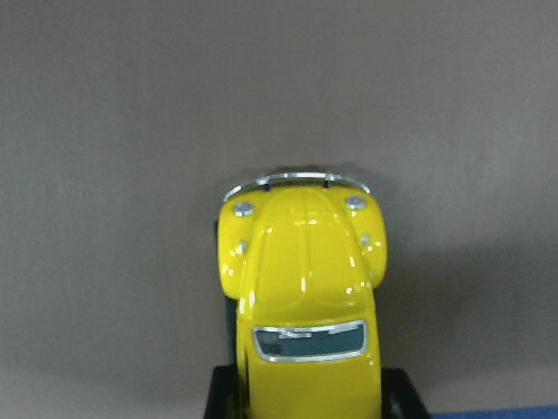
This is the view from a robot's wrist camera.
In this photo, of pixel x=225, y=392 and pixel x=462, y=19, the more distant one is pixel x=462, y=19.
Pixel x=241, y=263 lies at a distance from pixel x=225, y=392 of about 33 mm.
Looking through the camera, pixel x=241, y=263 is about 138 mm away.
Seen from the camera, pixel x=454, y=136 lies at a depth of 160 mm.
